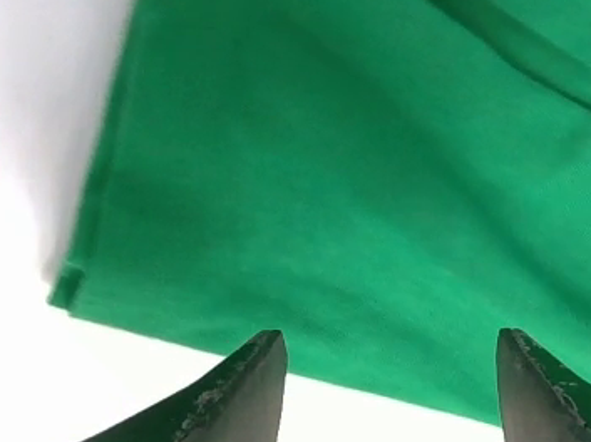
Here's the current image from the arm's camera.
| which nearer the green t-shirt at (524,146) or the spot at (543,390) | The spot at (543,390). |
